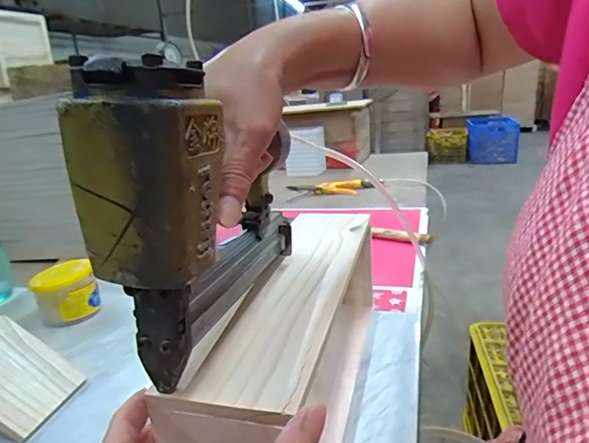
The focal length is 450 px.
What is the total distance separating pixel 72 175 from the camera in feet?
0.667

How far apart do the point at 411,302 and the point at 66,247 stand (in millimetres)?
672

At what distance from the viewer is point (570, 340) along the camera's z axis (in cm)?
15.9

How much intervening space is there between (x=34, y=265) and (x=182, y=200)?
868 mm

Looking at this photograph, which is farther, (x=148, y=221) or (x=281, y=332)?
(x=281, y=332)

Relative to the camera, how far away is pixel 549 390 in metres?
0.161

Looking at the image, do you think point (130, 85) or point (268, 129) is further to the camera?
point (268, 129)

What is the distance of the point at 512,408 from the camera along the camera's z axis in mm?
918

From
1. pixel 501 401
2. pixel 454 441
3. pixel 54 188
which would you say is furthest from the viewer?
pixel 501 401

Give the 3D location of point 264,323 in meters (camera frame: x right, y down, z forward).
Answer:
(-0.021, 0.072, 0.316)

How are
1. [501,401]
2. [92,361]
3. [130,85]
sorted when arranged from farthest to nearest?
[501,401] > [92,361] > [130,85]

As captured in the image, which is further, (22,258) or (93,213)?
(22,258)

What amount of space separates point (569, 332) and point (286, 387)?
0.469 feet

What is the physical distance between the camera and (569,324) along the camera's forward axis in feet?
0.530

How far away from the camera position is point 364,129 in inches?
61.27

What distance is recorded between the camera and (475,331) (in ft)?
3.988

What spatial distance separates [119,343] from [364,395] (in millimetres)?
303

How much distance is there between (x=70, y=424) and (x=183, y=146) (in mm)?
347

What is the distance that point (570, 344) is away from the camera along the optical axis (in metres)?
0.158

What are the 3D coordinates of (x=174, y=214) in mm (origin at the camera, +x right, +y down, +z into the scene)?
(-52, -3, 197)

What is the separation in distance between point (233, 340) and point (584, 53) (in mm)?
253

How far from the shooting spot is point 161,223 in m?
0.199

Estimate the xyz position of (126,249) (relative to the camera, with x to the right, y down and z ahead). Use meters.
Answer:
(-0.076, 0.013, 0.205)
